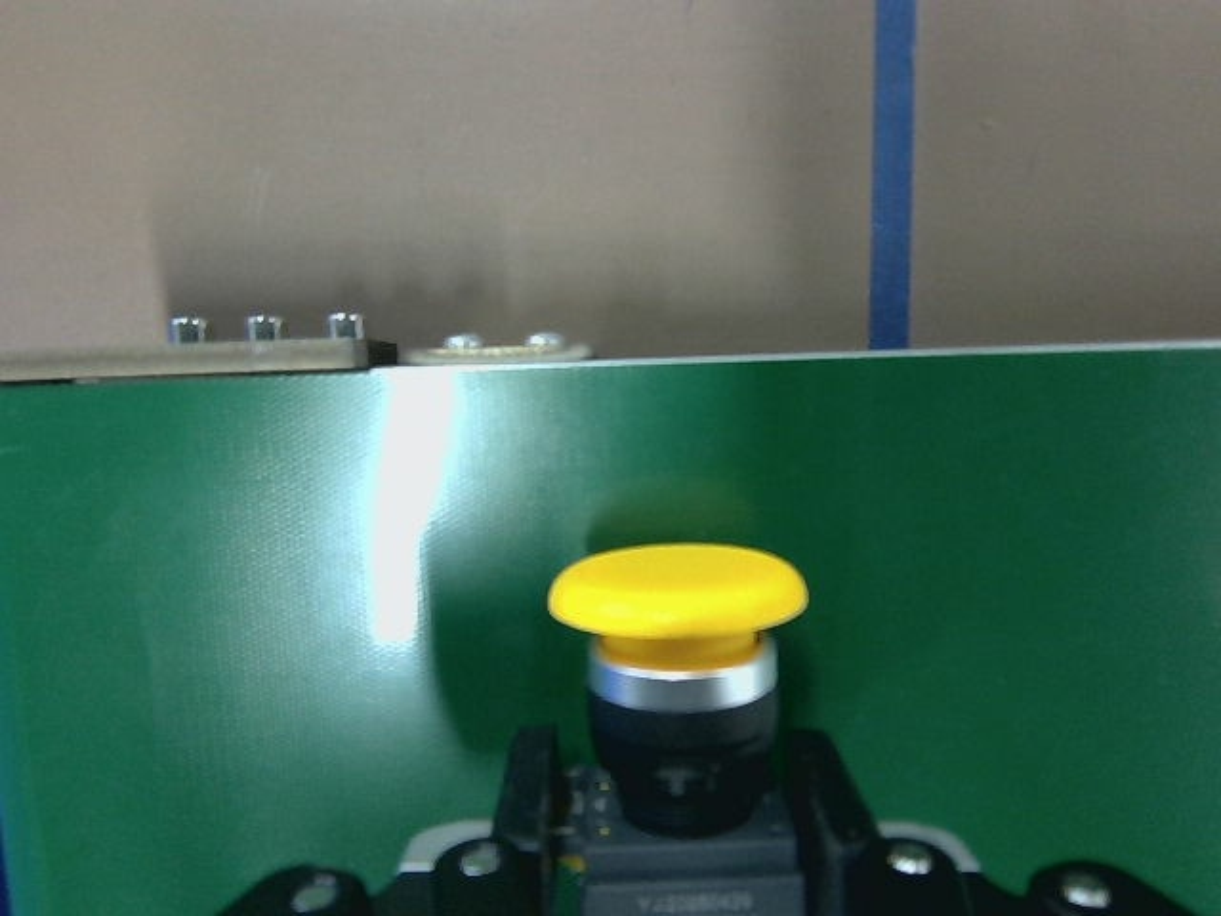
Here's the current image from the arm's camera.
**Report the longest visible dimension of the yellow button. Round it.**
4 centimeters end to end.

